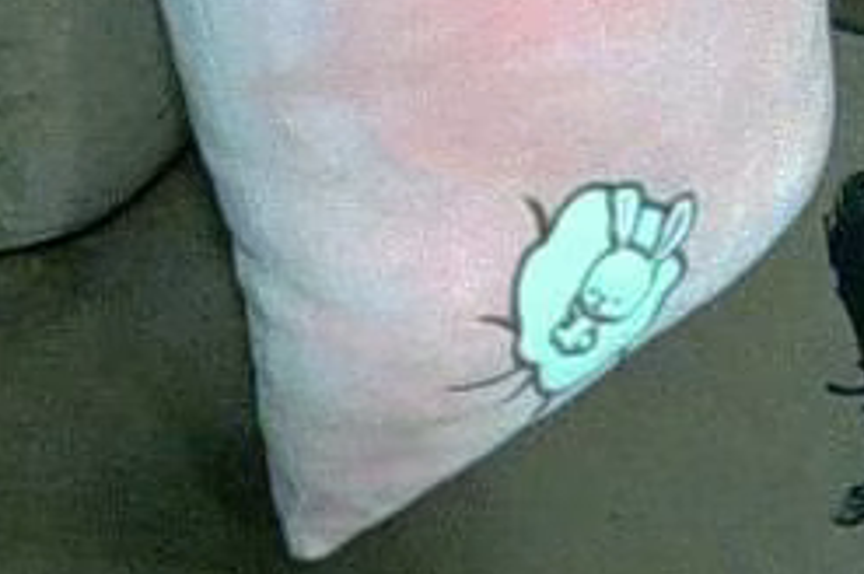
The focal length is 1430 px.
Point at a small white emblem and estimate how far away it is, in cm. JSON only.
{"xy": [599, 288], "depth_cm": 43.7}
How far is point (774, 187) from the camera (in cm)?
47.6
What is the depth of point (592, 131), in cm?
40.7
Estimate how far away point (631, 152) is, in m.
0.42
